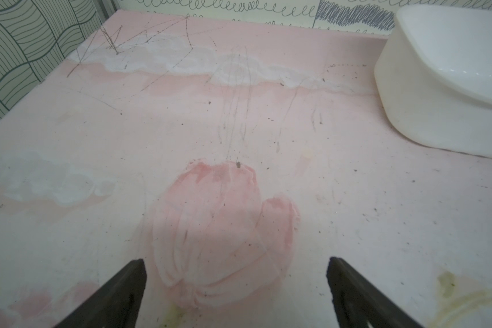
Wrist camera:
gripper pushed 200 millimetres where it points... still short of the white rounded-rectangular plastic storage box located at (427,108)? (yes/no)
no
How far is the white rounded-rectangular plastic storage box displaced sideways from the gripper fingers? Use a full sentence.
The lateral shift required before the jaws line up with the white rounded-rectangular plastic storage box is 163 millimetres to the right.
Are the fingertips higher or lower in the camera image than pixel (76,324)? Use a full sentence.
The fingertips are higher in the camera image.
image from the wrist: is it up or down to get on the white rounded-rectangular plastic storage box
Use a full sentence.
In the wrist camera image, pointing straight at the white rounded-rectangular plastic storage box requires the gripper to move up.
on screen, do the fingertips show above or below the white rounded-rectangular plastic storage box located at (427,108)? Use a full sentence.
The fingertips appear below the white rounded-rectangular plastic storage box located at (427,108) in the photo.
